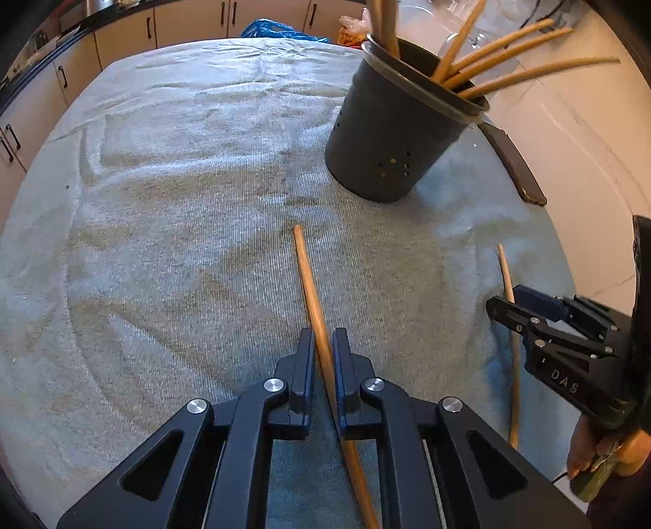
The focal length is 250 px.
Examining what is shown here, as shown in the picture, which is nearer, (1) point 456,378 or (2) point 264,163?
(1) point 456,378

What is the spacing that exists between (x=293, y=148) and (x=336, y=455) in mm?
205

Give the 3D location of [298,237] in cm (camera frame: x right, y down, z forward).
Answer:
(-1.5, -2.0, 14.6)

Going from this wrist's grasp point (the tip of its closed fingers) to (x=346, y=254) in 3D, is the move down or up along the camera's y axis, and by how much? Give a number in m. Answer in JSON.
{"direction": "up", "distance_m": 0.045}

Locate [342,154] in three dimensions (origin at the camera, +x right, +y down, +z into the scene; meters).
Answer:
(0.013, -0.077, 0.153)

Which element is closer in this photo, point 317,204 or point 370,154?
point 370,154

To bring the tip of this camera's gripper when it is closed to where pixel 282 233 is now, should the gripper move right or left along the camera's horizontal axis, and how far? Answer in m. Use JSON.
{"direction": "left", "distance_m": 0.024}

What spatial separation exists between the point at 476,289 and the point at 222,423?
18.7cm

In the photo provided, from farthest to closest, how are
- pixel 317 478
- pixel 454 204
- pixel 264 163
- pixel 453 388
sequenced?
pixel 454 204
pixel 264 163
pixel 453 388
pixel 317 478

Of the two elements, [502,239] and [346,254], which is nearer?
[346,254]

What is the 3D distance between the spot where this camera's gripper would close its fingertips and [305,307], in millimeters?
18

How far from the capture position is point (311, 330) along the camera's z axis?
0.117 meters

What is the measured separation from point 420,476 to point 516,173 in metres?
0.390

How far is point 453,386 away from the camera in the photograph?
0.446 ft

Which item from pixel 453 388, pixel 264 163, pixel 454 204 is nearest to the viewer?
pixel 453 388

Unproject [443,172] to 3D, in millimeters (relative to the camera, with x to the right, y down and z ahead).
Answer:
(117, -97, 212)

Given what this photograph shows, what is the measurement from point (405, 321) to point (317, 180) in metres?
0.111

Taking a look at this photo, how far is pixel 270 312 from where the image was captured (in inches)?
5.04

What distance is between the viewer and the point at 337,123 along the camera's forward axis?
14.5 centimetres

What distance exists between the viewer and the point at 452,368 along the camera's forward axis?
140 mm

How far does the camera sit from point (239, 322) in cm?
12.2

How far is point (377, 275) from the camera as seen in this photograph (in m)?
0.151

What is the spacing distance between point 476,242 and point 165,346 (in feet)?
0.782

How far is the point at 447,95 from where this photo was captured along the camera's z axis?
86 mm

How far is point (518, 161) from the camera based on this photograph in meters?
0.280

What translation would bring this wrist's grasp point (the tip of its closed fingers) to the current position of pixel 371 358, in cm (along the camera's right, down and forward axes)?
(2.7, 1.4, 0.1)

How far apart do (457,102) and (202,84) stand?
25.0 cm
